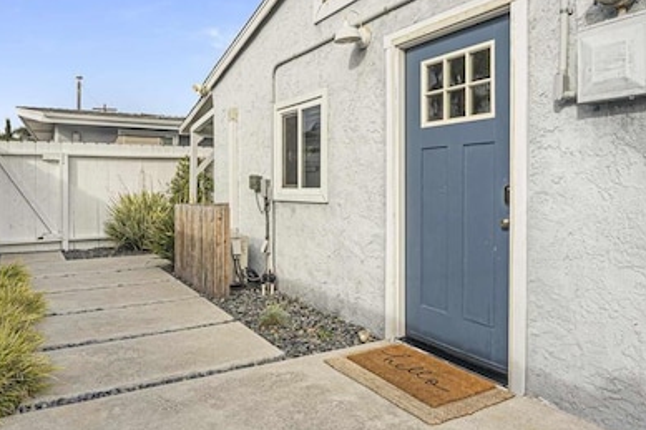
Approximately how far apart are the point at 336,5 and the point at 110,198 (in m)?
7.70

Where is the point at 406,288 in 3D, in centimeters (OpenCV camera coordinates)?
(71, 63, 429)

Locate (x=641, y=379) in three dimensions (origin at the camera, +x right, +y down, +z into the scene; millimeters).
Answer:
(1659, 853, 2649)

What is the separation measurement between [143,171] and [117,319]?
6.62m

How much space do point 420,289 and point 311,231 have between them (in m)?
1.72

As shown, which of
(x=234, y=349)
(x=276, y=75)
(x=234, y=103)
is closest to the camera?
(x=234, y=349)

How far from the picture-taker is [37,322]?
480 cm

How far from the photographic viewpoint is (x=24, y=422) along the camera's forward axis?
2.89 m

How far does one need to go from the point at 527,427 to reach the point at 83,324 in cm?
409

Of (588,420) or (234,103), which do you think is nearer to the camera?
(588,420)

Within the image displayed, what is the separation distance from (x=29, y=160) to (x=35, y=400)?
825cm

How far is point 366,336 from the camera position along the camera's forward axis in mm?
4516

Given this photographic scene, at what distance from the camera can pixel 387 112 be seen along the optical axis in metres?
4.24

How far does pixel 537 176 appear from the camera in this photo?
3.10 metres

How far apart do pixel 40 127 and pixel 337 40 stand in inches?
508

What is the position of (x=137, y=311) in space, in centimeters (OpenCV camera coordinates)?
(-208, 107, 538)

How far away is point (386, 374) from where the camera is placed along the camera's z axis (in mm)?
3609

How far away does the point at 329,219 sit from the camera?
5171 mm

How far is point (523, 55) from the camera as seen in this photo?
10.2 feet

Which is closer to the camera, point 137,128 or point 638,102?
point 638,102

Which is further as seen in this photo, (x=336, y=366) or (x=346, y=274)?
(x=346, y=274)

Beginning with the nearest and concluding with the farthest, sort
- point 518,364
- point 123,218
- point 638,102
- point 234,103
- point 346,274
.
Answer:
1. point 638,102
2. point 518,364
3. point 346,274
4. point 234,103
5. point 123,218

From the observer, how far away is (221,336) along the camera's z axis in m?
4.52
